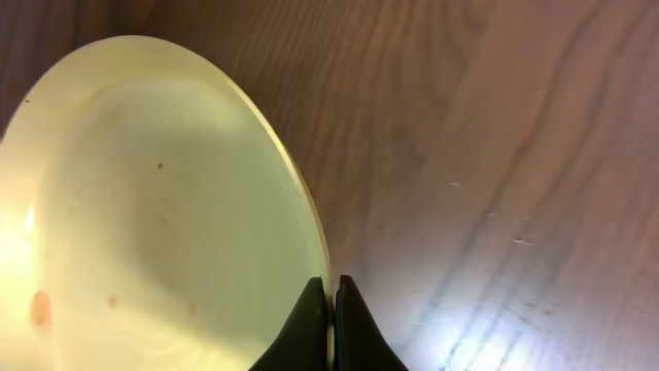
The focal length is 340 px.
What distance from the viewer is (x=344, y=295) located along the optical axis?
0.263ft

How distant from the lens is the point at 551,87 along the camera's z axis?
193mm

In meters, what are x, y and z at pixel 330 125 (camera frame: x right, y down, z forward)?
(0.002, -0.033, 0.189)

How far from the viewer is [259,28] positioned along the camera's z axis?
19.3 centimetres

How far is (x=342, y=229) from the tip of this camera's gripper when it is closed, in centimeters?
9.2

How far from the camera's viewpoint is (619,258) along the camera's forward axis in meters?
0.19

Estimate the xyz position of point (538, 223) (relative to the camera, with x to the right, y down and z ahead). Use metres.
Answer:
(0.119, 0.022, 0.187)

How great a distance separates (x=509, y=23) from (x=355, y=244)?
0.518 feet

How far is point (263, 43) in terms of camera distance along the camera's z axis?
192 mm

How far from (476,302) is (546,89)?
129 millimetres

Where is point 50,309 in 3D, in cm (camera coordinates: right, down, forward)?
(-12.1, 5.5, 14.5)

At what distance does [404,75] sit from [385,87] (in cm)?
1.3

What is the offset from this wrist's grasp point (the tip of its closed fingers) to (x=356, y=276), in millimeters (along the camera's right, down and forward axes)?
(17, 16, 89)

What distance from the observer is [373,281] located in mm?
184

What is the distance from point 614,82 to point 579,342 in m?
0.15

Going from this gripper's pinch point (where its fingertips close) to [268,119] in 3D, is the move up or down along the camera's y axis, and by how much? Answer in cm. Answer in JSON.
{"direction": "up", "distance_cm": 7.2}

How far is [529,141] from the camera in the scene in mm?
190

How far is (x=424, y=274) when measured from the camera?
0.18 m

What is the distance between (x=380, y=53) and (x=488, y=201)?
0.10 meters

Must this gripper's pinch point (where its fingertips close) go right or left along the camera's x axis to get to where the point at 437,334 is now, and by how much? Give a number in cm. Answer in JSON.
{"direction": "right", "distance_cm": 6.1}

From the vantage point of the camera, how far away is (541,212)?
18.7 centimetres

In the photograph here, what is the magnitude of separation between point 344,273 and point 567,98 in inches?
6.45
